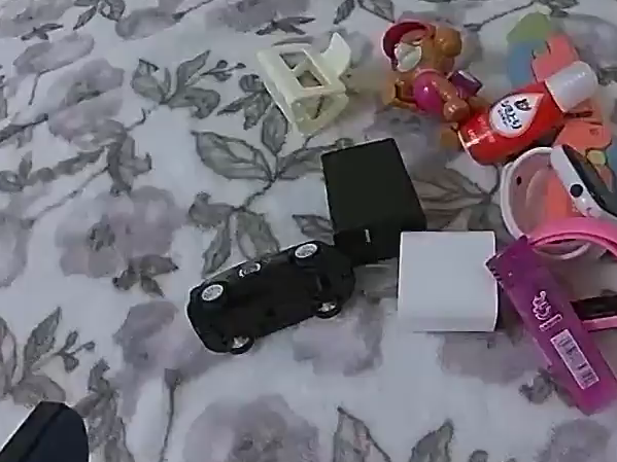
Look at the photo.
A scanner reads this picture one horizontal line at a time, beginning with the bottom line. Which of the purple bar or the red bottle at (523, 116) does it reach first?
the purple bar
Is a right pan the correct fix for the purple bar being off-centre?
yes
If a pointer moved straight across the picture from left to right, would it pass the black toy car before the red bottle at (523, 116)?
yes
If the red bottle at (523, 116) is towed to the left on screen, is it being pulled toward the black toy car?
yes
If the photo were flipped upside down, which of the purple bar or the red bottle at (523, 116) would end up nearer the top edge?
the purple bar
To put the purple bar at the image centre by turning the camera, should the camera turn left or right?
right
